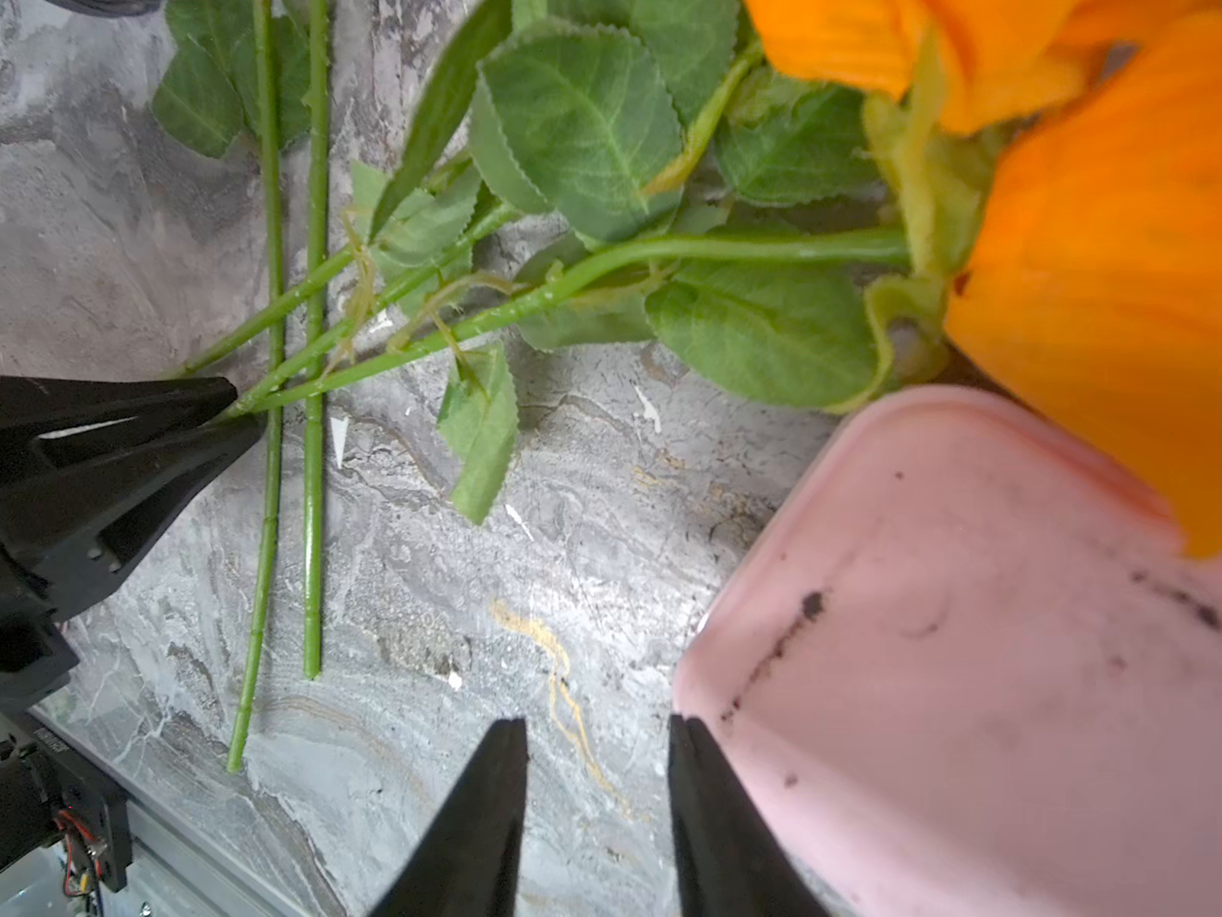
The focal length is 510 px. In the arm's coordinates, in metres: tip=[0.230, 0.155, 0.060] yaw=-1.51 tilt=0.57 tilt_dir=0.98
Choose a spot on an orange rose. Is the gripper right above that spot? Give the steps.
Orange rose: pixel (1135, 262)
Spot straight below the gripper: (691, 624)
Offset right in the picture ≈ 0.065 m
Offset up in the picture ≈ 0.075 m
Picture right, in the arm's axes = (cos(yaw), sin(yaw)) = (cos(-1.51), sin(-1.51)) = (0.061, -0.998)
Picture up, in the arm's axes = (-sin(yaw), cos(yaw)) = (0.998, 0.061)
Move = offset right × picture right + offset up × picture up = 0.065 × (0.061, -0.998) + 0.075 × (0.998, 0.061) = (0.079, -0.060) m
Goal = tip + move = (0.230, 0.155) + (0.079, -0.060) = (0.309, 0.095) m
Length of the move = √(0.079² + (-0.060)²) = 0.099 m
Lined up (within 0.02 m)? 0.099 ≥ 0.02, so no
